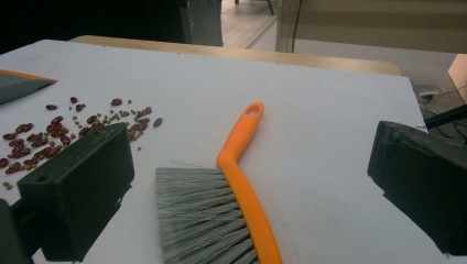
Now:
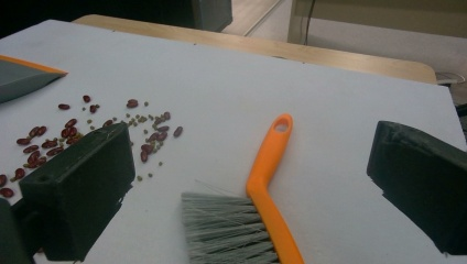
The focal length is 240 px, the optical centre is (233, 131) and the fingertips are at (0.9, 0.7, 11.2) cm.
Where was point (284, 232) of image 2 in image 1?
[251, 196]
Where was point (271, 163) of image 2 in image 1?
[242, 141]
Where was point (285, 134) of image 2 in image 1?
[256, 117]
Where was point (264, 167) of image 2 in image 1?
[235, 145]
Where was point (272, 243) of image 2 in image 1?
[238, 204]
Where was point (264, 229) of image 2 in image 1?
[231, 192]
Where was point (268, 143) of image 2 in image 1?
[240, 125]
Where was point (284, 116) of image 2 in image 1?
[256, 103]
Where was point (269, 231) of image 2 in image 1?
[236, 195]
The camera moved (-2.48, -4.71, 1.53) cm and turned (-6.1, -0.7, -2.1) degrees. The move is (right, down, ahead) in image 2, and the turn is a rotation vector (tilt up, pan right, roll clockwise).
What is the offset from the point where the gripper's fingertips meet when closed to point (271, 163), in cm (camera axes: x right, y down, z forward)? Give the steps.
Match in image 1: (242, 141)
Lens distortion: small
With the camera's turn undone = (242, 141) rotated by (6.1, 0.7, 2.1) degrees = (245, 116)
Disparity in y = 116 - 163 = -47 px
Pixels from centre = 116 - 131 = -15 px
Depth = (focal length * move down - pixels from centre * move ahead) / disparity = (240 * (-4.71) - (-15) * 1.53) / (-47) = (-1130.4 - (-22.95)) / (-47) = -1107.45 / (-47) = 23.6 cm
Right of the camera = (x - centre x) * depth / focal length = (271 - 233) * 23.6 / 240 = 3.7 cm
Down from the camera = (y - centre y) * depth / focal length = (163 - 131) * 23.6 / 240 = 3.1 cm
Offset = (right, down, depth) - fingertips = (3.7, 3.1, 23.6) - (0.9, 0.7, 11.2) = (2.8, 2.4, 12.4) cm
If I closed now, would that point be between the fingertips? no
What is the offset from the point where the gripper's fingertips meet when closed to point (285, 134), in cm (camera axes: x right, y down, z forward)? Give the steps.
Match in image 1: (256, 117)
Lens distortion: small
With the camera's turn undone = (256, 117) rotated by (6.1, 0.7, 2.1) degrees = (260, 92)
Disparity in y = 92 - 134 = -42 px
Pixels from centre = 92 - 131 = -39 px
Depth = (focal length * move down - pixels from centre * move ahead) / disparity = (240 * (-4.71) - (-39) * 1.53) / (-42) = (-1130.4 - (-59.67)) / (-42) = -1070.73 / (-42) = 25.5 cm
Right of the camera = (x - centre x) * depth / focal length = (285 - 233) * 25.5 / 240 = 5.5 cm
Down from the camera = (y - centre y) * depth / focal length = (134 - 131) * 25.5 / 240 = 0.3 cm
Offset = (right, down, depth) - fingertips = (5.5, 0.3, 25.5) - (0.9, 0.7, 11.2) = (4.6, -0.4, 14.3) cm
If I closed now, would that point be between the fingertips? no
